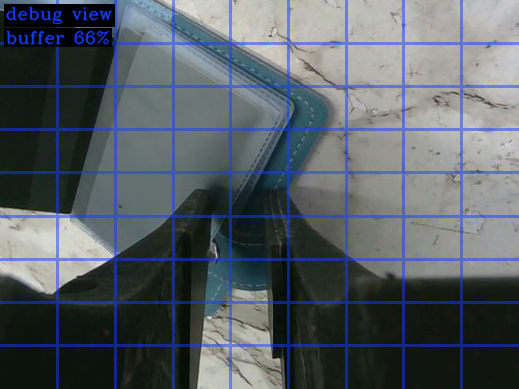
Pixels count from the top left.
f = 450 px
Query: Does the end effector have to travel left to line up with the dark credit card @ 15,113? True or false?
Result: True
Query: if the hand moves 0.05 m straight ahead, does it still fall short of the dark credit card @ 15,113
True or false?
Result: False
